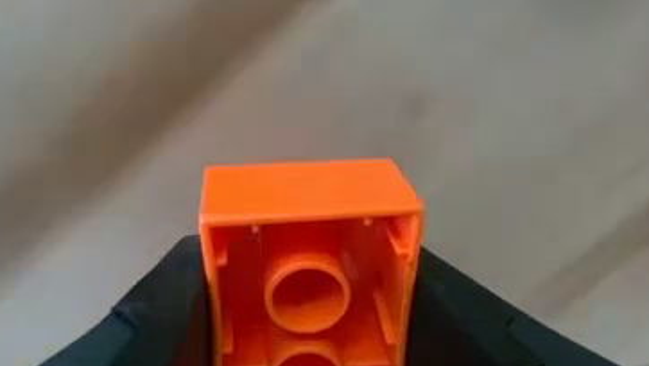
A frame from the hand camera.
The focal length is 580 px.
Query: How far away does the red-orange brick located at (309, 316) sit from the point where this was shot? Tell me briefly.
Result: Its depth is about 0.091 m.
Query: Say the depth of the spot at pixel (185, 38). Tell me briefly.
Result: I'd say 0.110 m.
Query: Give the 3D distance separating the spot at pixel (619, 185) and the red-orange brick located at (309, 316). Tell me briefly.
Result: Approximately 0.092 m.
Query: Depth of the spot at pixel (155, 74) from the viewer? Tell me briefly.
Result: Around 0.110 m.
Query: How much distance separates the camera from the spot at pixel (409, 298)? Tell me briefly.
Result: The spot at pixel (409, 298) sits about 0.089 m away.
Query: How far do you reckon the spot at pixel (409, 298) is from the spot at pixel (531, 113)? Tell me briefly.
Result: About 0.064 m.
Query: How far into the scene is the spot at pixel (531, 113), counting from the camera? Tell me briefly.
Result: The depth is 0.134 m.
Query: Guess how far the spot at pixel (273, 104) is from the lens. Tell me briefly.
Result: 0.118 m, roughly.
